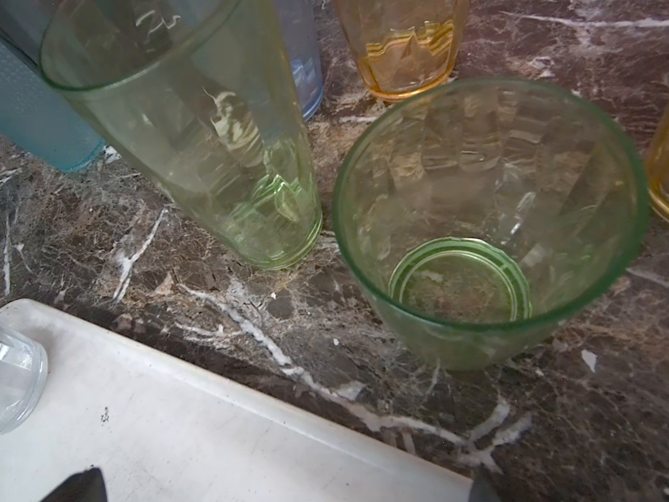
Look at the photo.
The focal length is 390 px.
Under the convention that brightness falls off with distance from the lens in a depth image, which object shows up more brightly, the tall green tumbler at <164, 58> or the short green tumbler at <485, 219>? The tall green tumbler
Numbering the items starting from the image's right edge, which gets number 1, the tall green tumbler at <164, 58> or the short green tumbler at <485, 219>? The short green tumbler
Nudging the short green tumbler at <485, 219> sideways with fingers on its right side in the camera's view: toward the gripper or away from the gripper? Toward the gripper
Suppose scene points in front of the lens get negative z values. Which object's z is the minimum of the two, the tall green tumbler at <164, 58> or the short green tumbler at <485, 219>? The short green tumbler
